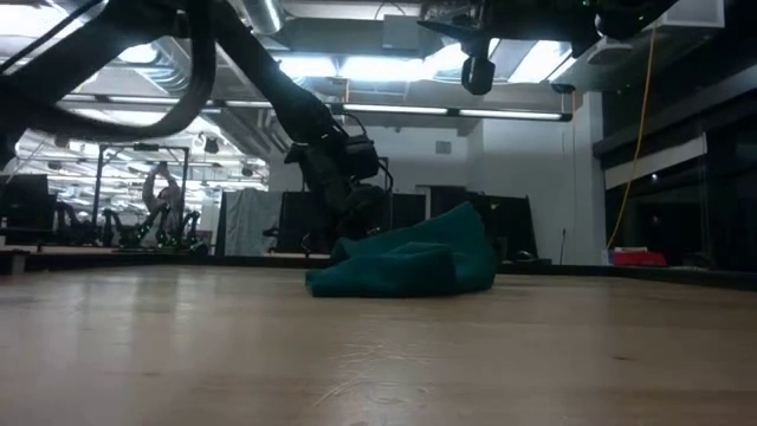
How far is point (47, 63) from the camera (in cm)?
42.0
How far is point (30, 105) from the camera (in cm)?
41.0
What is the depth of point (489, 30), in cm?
46.4
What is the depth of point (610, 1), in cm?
43.8
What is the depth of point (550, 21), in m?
0.455
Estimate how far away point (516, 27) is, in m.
0.458
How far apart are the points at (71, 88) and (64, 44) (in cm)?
4.7
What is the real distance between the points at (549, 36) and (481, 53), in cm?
8.1
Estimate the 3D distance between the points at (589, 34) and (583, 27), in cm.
1.2
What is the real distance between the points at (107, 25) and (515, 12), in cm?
47.8
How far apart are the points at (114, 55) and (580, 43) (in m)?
0.570
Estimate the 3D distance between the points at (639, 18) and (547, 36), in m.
0.097
